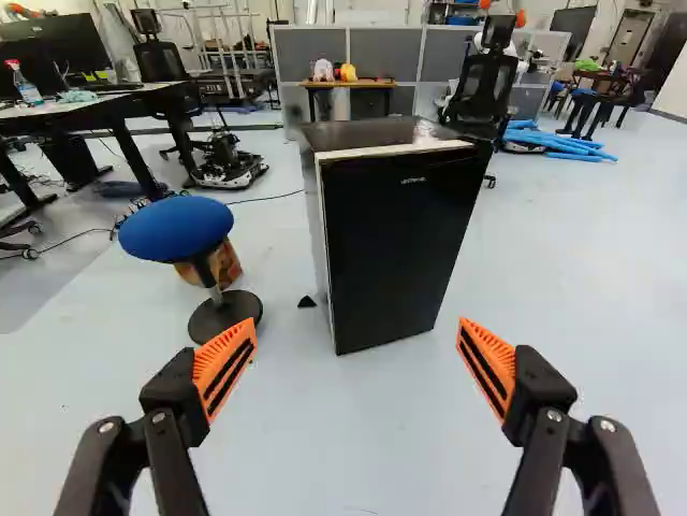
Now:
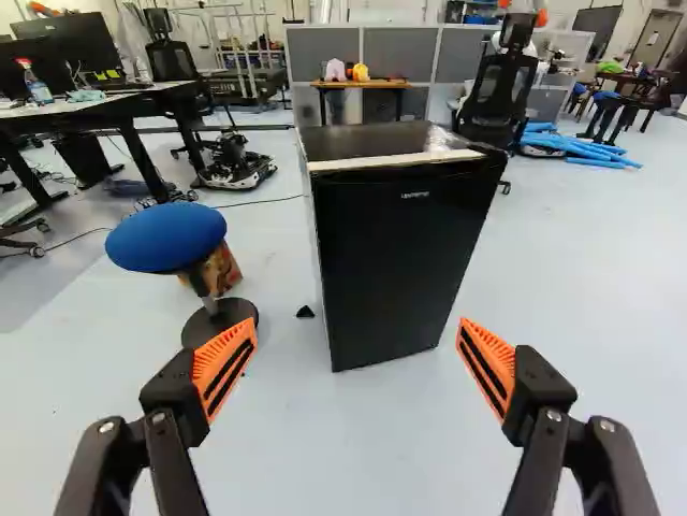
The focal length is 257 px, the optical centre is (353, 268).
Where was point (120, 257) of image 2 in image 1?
[134, 248]
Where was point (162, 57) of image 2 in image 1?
[151, 58]
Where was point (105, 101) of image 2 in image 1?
[98, 101]
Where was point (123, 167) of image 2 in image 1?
[112, 168]
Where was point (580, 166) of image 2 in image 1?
[559, 160]
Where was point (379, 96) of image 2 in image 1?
[367, 95]
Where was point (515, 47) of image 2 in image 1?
[497, 47]
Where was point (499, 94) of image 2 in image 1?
[482, 92]
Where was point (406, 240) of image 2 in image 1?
[405, 223]
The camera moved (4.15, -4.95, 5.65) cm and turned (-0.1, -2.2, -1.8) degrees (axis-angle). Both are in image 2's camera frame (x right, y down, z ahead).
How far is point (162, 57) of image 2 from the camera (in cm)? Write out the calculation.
In image 1: (151, 58)
Lens distortion: too large to triangulate
Estimated depth ≈ 200.1 cm
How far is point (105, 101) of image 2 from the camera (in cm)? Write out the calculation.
In image 1: (98, 101)
Lens distortion: too large to triangulate
Estimated depth ≈ 134.7 cm
